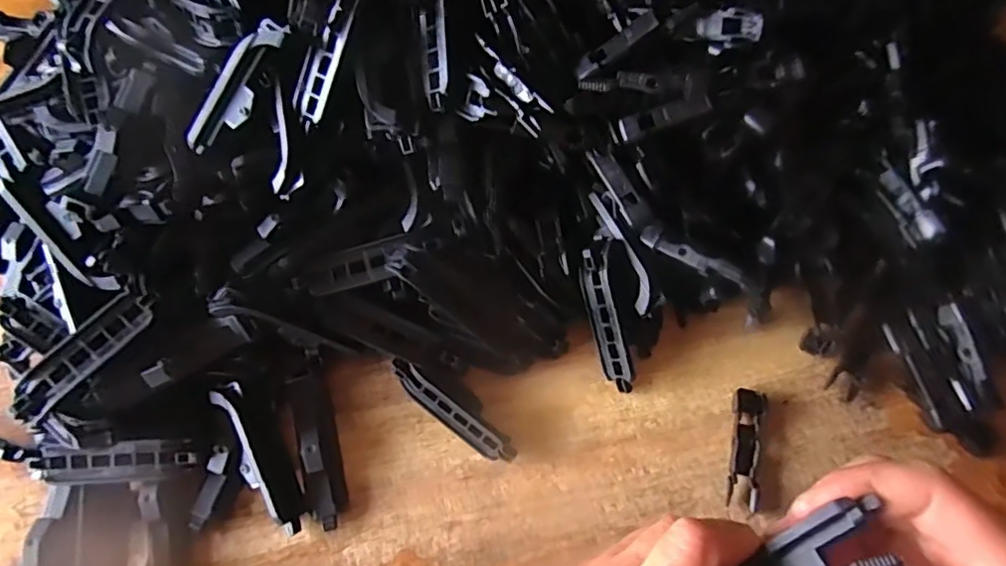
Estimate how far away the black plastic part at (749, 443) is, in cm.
28.4
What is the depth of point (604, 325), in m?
0.29
